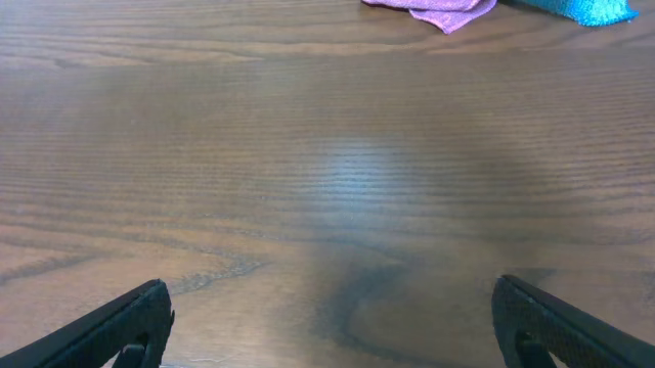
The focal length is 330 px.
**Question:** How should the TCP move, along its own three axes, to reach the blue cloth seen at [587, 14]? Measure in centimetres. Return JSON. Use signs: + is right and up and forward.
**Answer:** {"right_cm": 21.6, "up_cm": 8.5, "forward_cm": 23.5}

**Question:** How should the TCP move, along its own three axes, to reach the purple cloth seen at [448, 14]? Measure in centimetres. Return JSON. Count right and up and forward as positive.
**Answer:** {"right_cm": 10.7, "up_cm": 8.5, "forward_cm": 25.2}

